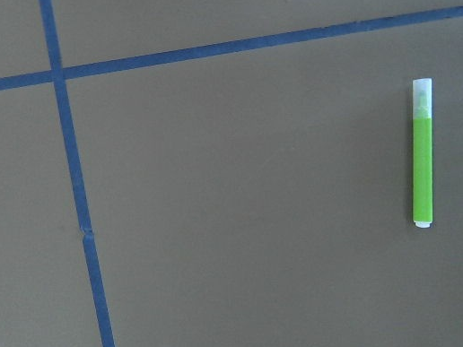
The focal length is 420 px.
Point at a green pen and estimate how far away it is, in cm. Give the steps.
Position in the image: (422, 152)
Edge pixels: (422, 79), (422, 228)
Size in pixels = 228 - 79 = 149 px
Actual size: about 13.5 cm
Depth = focal length * actual size / size in pixels = 420 * 13.5 / 149 = 38.1 cm
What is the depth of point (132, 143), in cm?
35.9
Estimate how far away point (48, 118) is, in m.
0.352
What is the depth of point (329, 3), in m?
0.375
